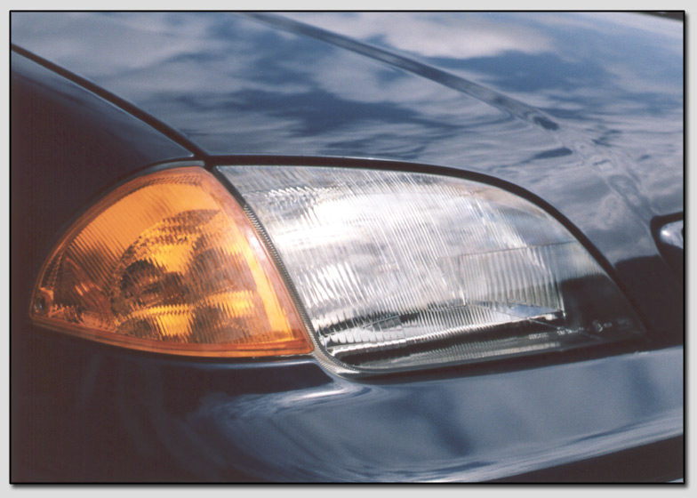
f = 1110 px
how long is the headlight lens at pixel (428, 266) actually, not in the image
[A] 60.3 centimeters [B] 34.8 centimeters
[B] 34.8 centimeters
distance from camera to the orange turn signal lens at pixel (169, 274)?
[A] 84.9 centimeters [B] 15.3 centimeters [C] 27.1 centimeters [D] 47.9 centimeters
[A] 84.9 centimeters
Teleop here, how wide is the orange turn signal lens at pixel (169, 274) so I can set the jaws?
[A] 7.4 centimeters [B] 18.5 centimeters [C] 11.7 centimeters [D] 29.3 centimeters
[B] 18.5 centimeters
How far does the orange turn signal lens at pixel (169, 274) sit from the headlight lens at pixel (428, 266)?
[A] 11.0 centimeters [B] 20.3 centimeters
[B] 20.3 centimeters
